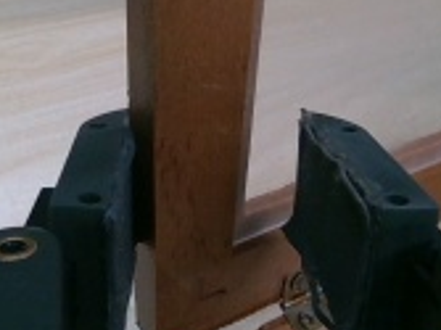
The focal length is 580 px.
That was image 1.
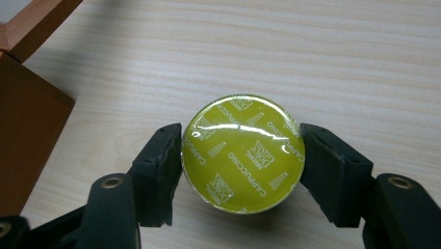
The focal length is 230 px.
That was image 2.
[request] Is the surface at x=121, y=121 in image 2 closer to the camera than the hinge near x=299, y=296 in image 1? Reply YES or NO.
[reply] NO
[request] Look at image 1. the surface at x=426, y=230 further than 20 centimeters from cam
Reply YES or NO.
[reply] NO
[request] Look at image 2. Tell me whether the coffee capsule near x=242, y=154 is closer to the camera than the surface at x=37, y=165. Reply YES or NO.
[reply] YES
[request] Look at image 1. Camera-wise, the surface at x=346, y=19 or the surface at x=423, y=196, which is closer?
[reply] surface at x=423, y=196
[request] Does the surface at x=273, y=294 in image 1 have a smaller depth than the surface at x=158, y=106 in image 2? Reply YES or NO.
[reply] YES
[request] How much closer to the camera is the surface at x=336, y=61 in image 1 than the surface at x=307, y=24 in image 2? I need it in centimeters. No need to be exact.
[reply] 6
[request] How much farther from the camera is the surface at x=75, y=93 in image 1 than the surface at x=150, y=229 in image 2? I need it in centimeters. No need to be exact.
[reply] 9
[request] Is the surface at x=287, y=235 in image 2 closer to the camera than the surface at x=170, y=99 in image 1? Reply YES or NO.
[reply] NO
